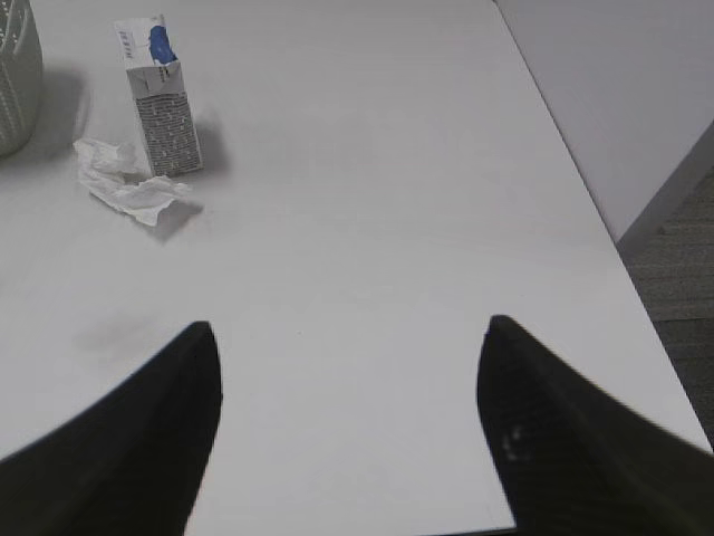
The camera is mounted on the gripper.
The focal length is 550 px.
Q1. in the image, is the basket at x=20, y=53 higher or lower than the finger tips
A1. Higher.

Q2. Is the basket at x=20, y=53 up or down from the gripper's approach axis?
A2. Up.

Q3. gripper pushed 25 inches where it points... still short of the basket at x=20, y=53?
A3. Nope.

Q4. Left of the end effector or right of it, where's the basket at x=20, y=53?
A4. Left.

